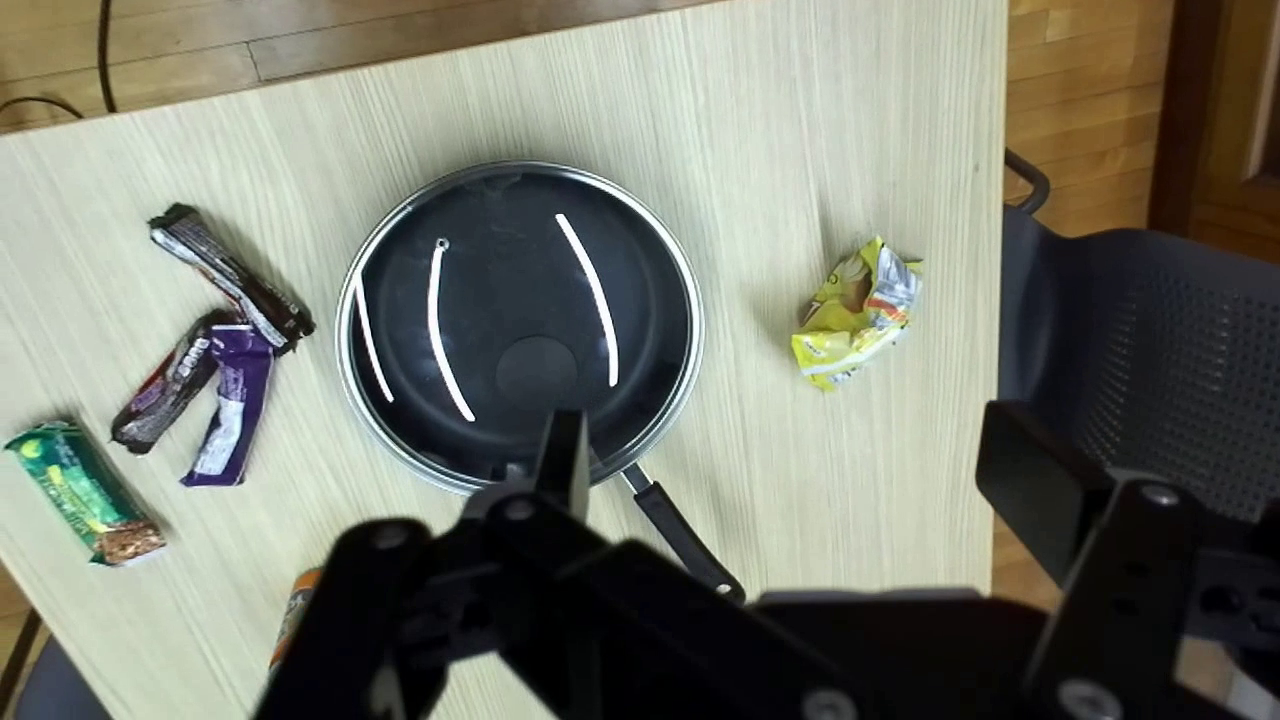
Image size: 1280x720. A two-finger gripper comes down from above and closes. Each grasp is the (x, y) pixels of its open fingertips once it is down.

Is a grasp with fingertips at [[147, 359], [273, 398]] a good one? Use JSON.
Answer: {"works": true}

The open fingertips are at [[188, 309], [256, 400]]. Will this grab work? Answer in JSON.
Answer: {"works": false, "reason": "finger_hits_object"}

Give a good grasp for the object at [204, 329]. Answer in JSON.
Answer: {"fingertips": [[156, 341], [284, 371]]}

